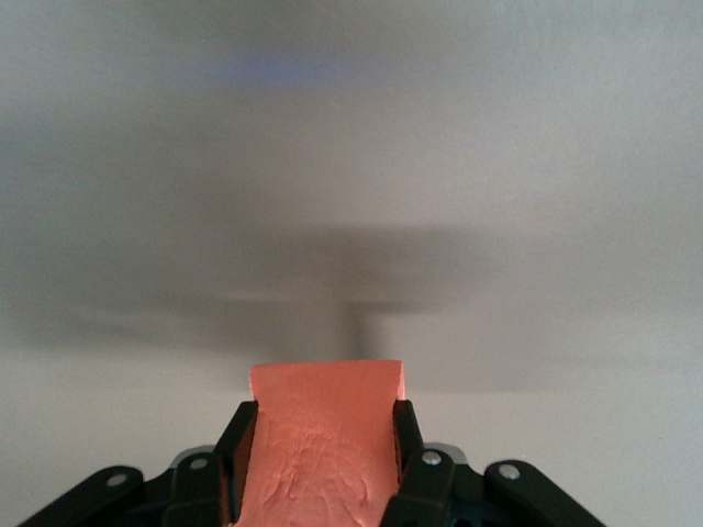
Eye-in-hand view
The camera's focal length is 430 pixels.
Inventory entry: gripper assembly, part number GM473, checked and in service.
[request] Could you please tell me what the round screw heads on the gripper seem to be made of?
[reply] Silvery metal
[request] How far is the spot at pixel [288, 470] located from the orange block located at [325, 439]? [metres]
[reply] 0.015 meters
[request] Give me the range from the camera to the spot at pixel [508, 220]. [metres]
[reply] 0.172 meters
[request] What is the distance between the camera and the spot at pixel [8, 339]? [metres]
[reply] 0.220 meters
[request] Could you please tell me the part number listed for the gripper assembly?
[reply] GM473
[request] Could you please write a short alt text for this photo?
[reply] A black gripper holds a salmon-orange block in front of a plain grey surface with blurry shadows and reflections.
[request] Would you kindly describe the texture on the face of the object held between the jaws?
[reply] Its face has irregular wrinkles and creases, mostly towards the lower part.
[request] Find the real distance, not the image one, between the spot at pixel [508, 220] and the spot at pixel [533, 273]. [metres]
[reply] 0.033 meters
